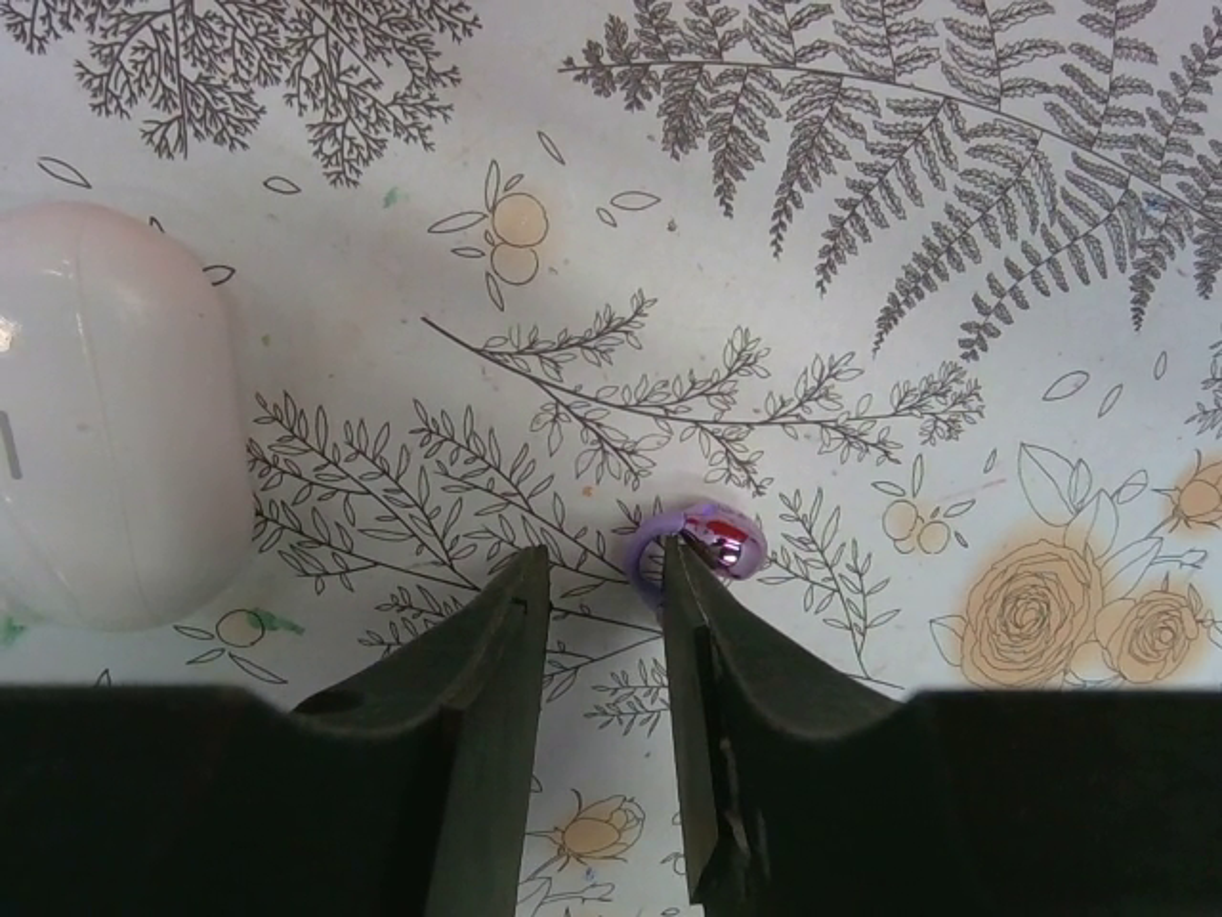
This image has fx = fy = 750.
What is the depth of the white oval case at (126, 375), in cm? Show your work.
Physical size: about 6.3 cm
Endpoints: (126, 216), (126, 627)
Apparent size = 627 - 216 = 411 px
Distance = focal length * physical size / apparent size = 750 * 6.3 / 411 = 11.5 cm
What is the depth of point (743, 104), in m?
0.141
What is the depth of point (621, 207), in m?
0.141
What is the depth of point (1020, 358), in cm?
16.7
